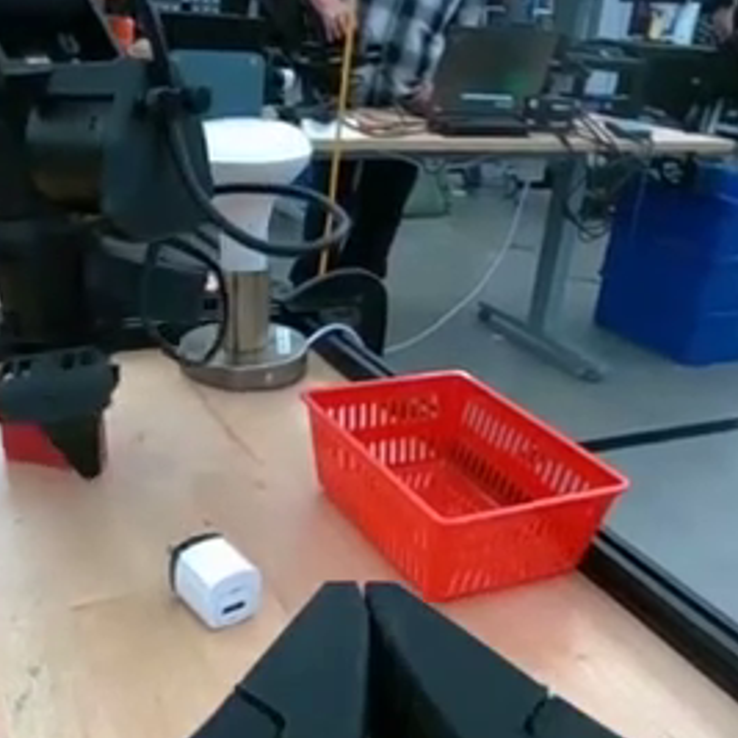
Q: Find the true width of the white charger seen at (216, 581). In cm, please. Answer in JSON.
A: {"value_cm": 4.6}
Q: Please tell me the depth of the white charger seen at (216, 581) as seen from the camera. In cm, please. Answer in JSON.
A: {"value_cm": 39.6}
